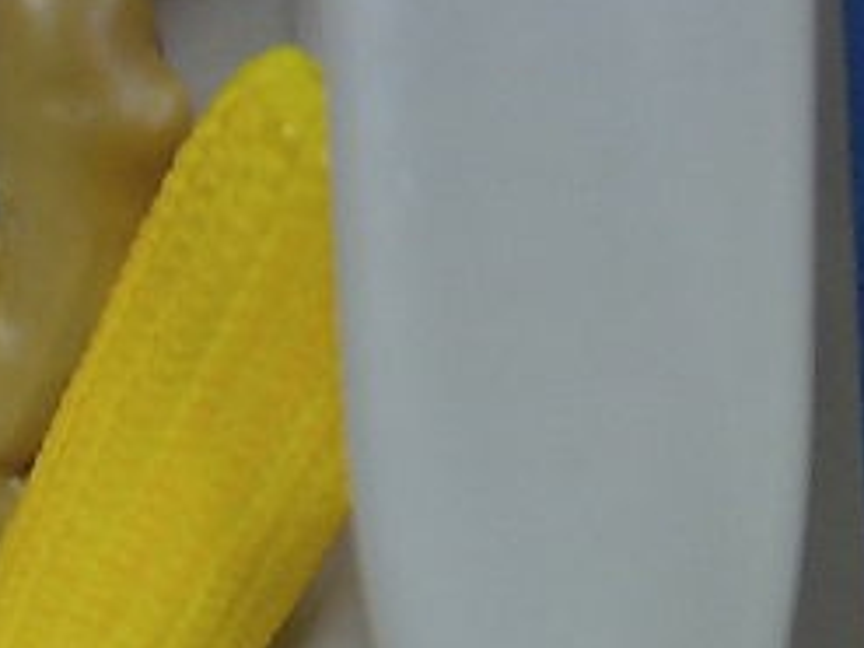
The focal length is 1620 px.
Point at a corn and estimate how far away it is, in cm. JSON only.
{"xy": [180, 509], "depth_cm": 24.9}
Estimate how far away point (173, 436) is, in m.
0.246
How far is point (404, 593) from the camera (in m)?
0.115
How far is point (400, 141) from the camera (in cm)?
11.0
